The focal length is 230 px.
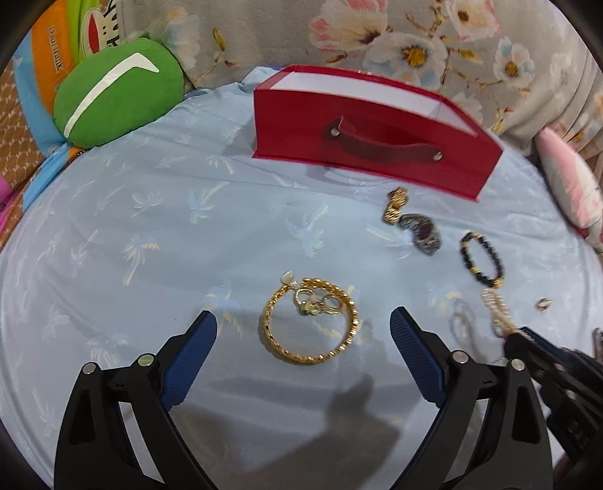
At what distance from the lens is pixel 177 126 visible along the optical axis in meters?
0.356

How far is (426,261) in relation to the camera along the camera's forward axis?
18.3 cm

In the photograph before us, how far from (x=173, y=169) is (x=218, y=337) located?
22.8cm

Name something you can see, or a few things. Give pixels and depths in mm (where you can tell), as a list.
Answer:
- blue palm-print sheet (151, 226): 189 mm
- red box (373, 151): 223 mm
- gold bangle (311, 320)

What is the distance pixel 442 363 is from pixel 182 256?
185mm

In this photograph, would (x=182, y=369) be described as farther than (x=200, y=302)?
No

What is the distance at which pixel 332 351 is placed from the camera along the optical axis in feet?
0.431

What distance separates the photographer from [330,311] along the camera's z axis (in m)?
0.149

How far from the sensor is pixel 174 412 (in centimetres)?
9.5

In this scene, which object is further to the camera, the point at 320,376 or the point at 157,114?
the point at 157,114

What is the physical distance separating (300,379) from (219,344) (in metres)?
0.054

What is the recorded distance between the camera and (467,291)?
0.163m

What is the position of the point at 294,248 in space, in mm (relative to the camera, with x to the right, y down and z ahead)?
(-5, 3, 182)

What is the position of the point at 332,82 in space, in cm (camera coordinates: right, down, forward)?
(5.8, -31.0, 36.1)

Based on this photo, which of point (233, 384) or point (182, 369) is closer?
point (182, 369)

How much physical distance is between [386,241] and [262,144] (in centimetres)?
18.7

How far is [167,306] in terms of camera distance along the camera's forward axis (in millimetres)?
141

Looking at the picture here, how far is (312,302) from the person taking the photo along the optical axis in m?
0.153
